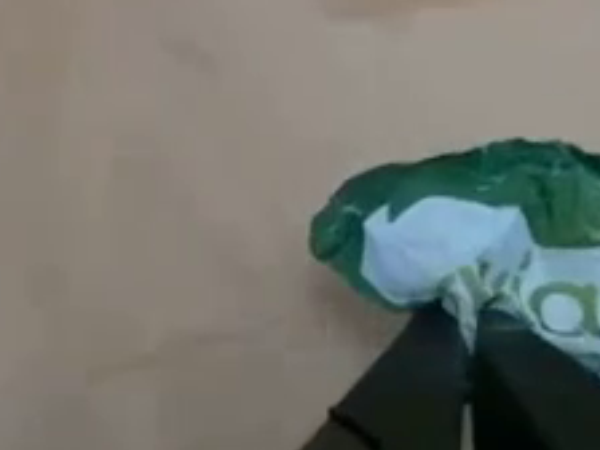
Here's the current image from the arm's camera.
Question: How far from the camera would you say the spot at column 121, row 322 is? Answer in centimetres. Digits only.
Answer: 13

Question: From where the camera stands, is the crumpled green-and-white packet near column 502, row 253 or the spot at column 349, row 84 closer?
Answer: crumpled green-and-white packet near column 502, row 253

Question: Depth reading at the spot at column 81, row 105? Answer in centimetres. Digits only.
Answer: 14

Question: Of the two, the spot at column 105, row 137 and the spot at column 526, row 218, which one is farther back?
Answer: spot at column 105, row 137

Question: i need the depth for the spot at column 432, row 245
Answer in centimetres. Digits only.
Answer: 11

